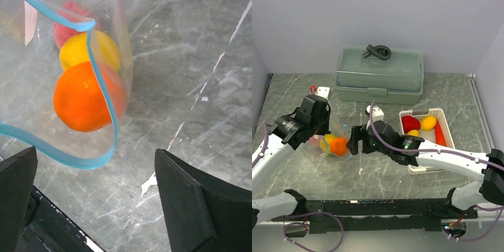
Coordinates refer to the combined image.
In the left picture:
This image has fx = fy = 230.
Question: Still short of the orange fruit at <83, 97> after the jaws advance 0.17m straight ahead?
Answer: No

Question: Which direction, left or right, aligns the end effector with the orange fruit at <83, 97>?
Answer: It's left for the orange fruit at <83, 97>.

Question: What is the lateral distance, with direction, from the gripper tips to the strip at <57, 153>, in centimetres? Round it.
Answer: It's 4cm left.

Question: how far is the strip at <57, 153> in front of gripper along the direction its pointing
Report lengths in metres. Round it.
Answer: 0.04m.

